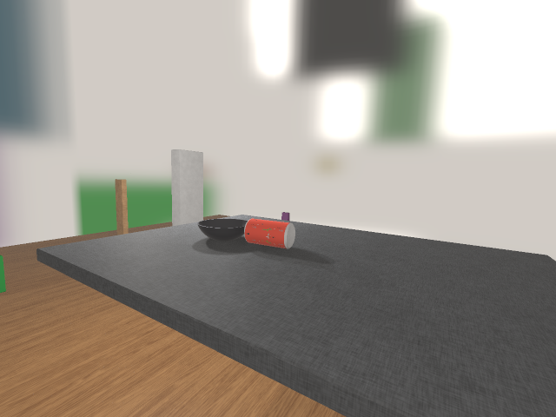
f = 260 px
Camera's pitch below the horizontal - 7 deg
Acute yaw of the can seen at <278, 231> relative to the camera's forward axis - 65 deg
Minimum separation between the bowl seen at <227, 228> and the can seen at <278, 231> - 9 mm
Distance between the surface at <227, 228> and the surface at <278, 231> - 137 mm
